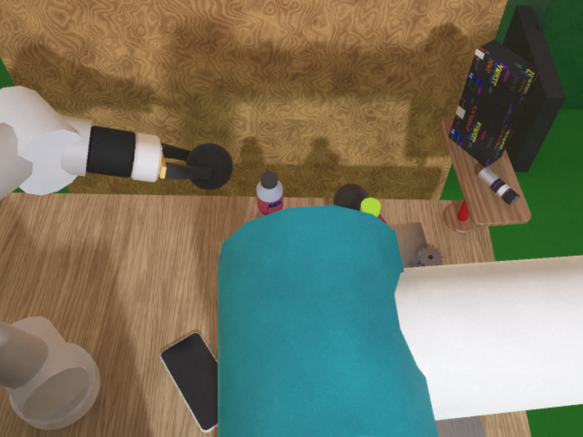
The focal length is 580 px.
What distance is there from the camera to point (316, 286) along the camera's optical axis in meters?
0.258

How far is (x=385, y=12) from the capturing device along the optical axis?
3.460 ft

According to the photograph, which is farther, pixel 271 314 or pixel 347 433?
pixel 271 314

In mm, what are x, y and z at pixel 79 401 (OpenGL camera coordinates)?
(-314, -270, -861)

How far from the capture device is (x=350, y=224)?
0.923 ft

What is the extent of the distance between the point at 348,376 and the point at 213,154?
59.2cm

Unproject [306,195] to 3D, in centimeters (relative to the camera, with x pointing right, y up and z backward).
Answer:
(4.0, 6.0, -151.1)

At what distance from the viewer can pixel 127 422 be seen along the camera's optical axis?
87.7cm

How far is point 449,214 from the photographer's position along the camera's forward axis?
3.557 feet

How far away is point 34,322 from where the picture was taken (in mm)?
828

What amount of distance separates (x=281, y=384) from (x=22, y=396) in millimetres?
658

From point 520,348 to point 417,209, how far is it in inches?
33.34

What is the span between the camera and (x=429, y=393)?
0.846 feet

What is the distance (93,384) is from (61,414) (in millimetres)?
59

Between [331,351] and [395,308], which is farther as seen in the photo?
[395,308]

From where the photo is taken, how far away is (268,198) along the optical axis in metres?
1.031

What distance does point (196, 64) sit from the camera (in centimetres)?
116.4

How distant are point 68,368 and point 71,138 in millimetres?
313

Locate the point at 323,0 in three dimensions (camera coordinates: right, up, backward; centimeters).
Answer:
(5.7, 38.9, -103.7)

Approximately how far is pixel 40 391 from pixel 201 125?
2.304 feet
